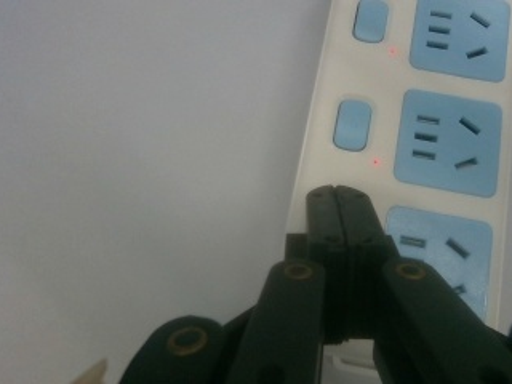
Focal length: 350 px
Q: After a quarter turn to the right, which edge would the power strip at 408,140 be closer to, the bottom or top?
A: Bottom.
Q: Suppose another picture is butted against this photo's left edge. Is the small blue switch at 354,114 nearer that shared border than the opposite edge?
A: No.
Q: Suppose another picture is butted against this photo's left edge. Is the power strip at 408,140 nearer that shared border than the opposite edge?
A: No.
